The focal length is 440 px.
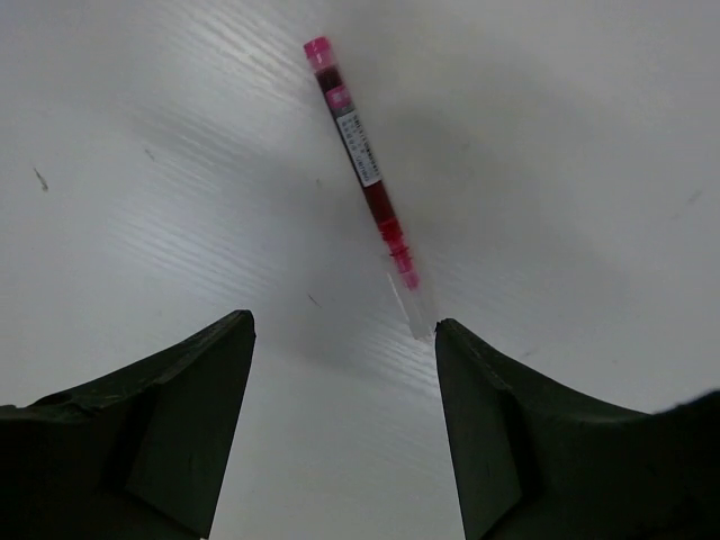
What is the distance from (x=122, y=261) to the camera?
0.657 feet

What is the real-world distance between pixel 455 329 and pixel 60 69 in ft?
0.576

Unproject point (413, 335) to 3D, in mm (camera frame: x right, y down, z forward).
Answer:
(27, 31, 224)

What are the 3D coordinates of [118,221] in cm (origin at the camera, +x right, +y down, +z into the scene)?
(-10.6, -2.3, 19.2)

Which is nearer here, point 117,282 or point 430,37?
point 430,37

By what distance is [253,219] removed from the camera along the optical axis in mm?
195

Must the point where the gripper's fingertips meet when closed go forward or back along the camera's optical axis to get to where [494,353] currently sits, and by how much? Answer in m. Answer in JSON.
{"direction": "back", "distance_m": 0.043}

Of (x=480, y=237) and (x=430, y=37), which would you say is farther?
(x=480, y=237)

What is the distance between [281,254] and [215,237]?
0.030m

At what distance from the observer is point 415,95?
0.583 feet

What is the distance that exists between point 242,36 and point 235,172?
0.171ft

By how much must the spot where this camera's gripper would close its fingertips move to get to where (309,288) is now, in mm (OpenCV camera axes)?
(-18, -10, 61)

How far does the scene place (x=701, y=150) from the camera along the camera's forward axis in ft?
0.629

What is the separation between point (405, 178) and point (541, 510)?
14.7cm

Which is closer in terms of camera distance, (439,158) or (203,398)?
(203,398)

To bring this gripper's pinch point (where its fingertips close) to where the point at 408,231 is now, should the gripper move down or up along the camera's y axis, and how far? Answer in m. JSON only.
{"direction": "up", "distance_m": 0.036}

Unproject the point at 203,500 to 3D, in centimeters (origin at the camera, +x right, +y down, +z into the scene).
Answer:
(-3.8, 5.5, 10.6)

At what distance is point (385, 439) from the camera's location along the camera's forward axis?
9.87 inches

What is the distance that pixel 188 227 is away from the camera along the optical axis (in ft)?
0.641

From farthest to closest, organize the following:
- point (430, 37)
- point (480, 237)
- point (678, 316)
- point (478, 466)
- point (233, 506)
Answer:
point (233, 506), point (678, 316), point (480, 237), point (430, 37), point (478, 466)

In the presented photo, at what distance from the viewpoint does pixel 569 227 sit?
0.204 meters

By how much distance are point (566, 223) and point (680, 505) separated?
0.592 feet

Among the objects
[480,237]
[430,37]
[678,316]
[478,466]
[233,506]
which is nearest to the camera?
[478,466]

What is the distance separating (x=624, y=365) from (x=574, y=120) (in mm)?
136

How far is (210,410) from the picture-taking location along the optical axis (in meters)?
0.110

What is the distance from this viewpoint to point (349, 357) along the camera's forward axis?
22.7 centimetres

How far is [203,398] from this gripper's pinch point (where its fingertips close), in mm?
56
